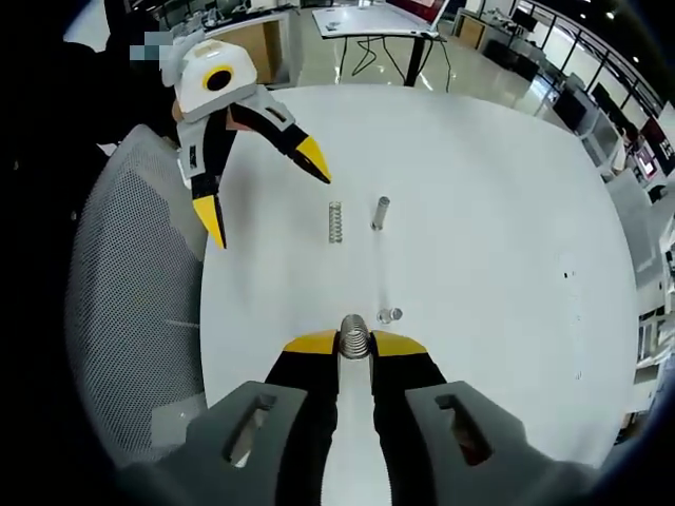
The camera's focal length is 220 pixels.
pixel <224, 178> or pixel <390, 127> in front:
pixel <224, 178>
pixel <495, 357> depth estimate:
9 in
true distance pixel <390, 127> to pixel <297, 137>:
10 in
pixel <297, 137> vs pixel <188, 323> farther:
pixel <188, 323>
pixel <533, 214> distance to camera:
13 in
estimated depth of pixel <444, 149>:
14 in
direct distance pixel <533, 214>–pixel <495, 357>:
11 in
